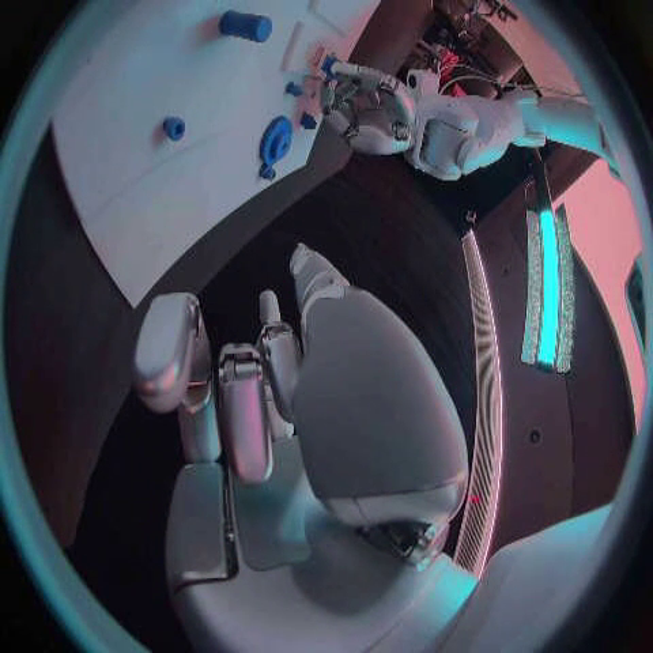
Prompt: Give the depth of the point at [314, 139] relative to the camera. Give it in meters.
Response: 0.315 m

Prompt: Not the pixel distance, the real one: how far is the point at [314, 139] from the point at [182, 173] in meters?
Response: 0.306 m

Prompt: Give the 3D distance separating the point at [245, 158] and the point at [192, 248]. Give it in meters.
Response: 0.120 m

